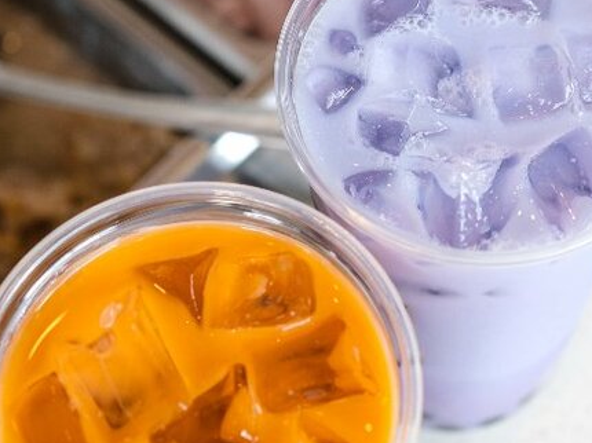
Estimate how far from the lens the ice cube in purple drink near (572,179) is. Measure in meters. Maybe 0.443 m.
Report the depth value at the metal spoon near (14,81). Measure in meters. It's roughly 0.622 m from the lens.
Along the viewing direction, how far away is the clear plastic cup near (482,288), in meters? The depth is 0.442 m.
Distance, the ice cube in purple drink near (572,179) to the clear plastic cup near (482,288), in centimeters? My estimate is 3.2 cm.
